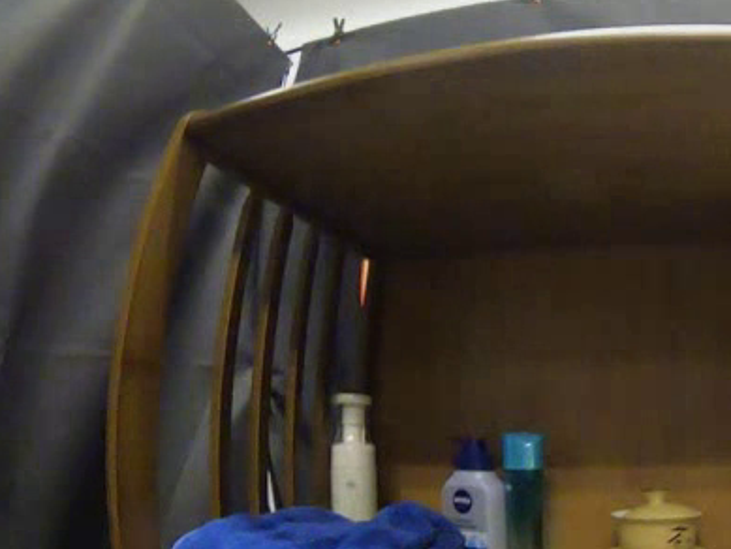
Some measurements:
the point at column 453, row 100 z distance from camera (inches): 17.1
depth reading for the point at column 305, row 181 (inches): 23.0
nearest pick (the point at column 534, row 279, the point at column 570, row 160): point at column 570, row 160
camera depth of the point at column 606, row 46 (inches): 13.6
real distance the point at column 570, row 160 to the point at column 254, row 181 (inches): 11.3
